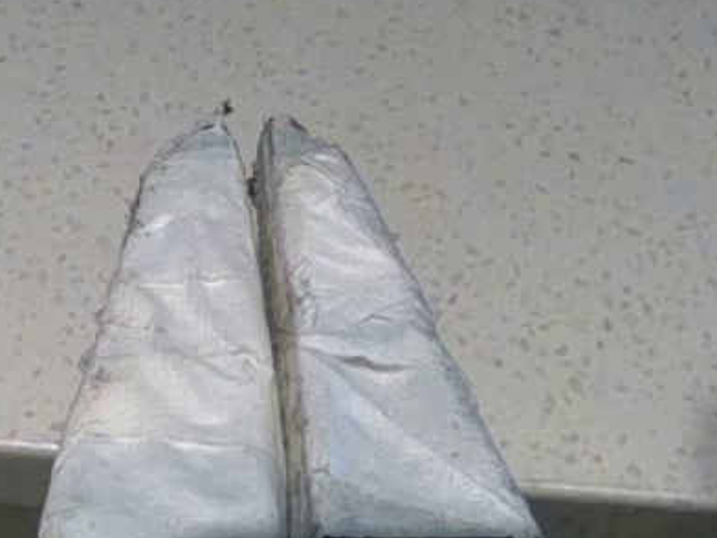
**What's the z-distance of pixel (618, 213) from the camera? (in inches) Reply in plain English.**
15.0 inches or so.

**Q: distance between pixel (77, 250) and pixel (90, 118)? (in inches) Reply in plain English.**
Somewhere around 2.0 inches.

**Work out how far pixel (77, 250) is from the camera's viewpoint. (in inches) Reply in plain English.**
Estimated at 13.5 inches.

**Does the gap between the lens and pixel (37, 188) exceed 9.2 inches?**
yes

**Depth reading at pixel (90, 118)? (in inches) Reply in plain English.**
Looks like 14.6 inches.

